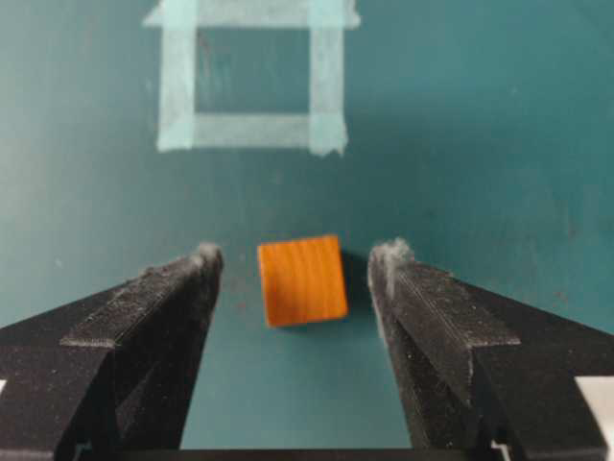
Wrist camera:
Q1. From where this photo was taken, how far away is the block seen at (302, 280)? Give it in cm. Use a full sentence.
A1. From where the picture was taken, the block seen at (302, 280) is about 18.5 cm away.

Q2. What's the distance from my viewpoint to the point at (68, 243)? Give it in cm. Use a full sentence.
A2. The point at (68, 243) lies at roughly 21.9 cm from the camera.

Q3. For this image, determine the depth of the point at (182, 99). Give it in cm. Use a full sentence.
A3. The z-distance from the camera to the point at (182, 99) is 23.0 cm.

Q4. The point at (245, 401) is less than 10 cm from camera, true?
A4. no

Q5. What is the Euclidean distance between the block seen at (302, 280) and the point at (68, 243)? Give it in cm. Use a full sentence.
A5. Taking depth into account, the block seen at (302, 280) and the point at (68, 243) are 8.9 cm apart.

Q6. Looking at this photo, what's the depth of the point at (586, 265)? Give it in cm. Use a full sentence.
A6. The photo places the point at (586, 265) at a depth of 22.4 cm.

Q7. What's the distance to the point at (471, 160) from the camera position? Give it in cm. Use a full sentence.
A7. The camera is separated from the point at (471, 160) by 23.0 cm.

